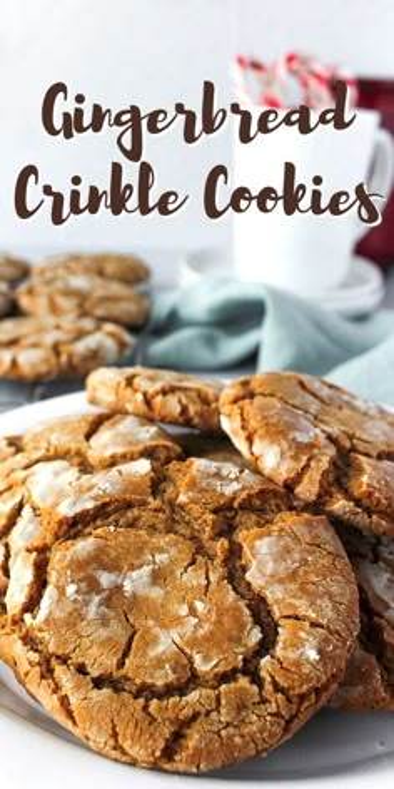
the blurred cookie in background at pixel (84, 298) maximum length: 7.5 cm
